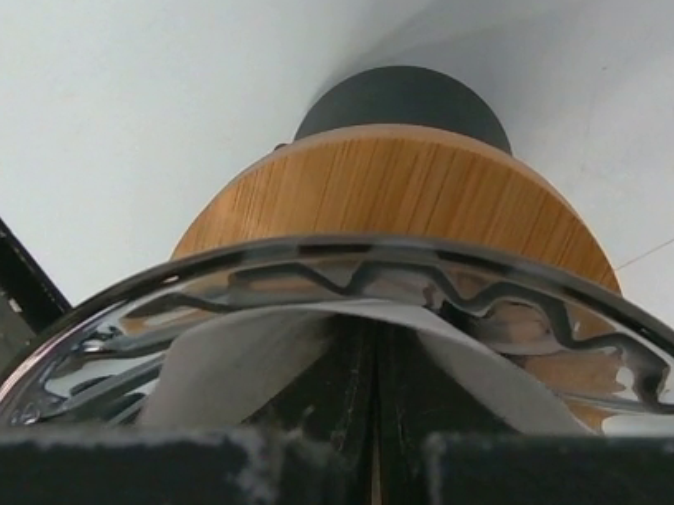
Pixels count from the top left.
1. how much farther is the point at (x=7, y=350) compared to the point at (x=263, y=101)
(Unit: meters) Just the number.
0.062
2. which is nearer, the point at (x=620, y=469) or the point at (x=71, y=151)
point at (x=620, y=469)
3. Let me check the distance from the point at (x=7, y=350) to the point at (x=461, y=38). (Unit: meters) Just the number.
0.260
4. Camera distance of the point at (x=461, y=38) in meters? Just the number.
0.246
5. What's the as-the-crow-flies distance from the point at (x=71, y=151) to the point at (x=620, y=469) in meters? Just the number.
0.288
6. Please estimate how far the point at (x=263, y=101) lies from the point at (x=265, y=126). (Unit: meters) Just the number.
0.010
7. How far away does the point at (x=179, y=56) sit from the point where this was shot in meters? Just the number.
0.262
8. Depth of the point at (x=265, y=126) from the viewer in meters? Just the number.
0.269
